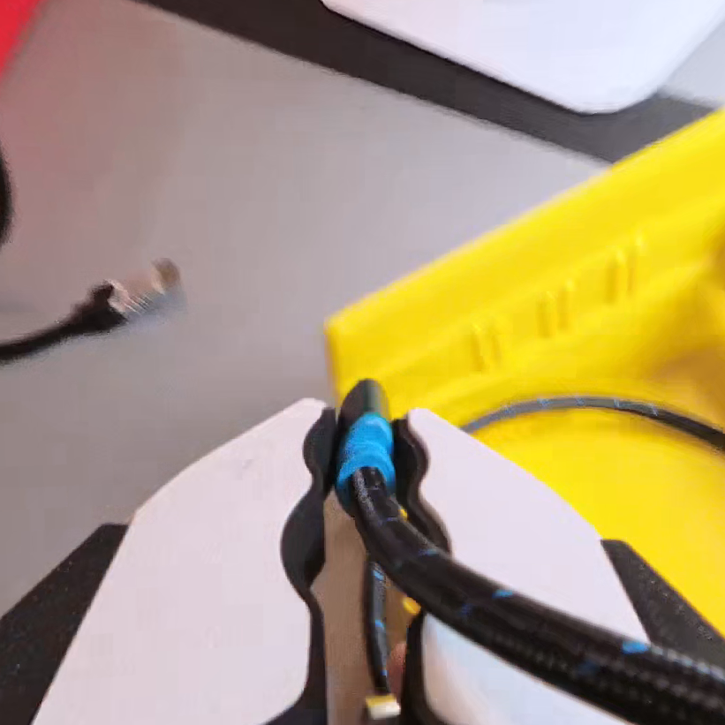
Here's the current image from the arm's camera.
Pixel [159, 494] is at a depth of 3.9 in.
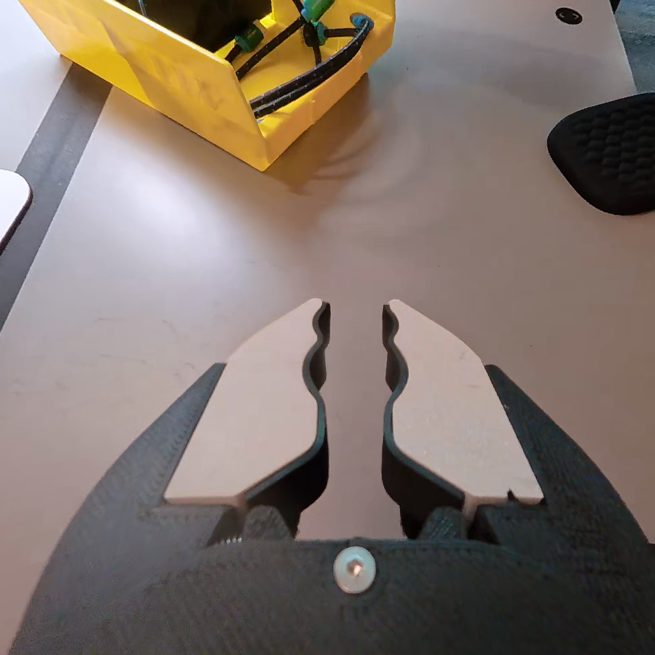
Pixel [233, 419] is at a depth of 3.1 in.
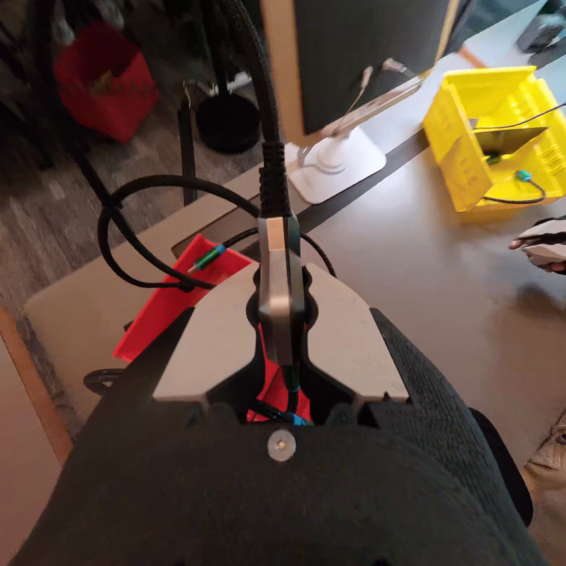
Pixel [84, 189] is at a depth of 51.3 in.
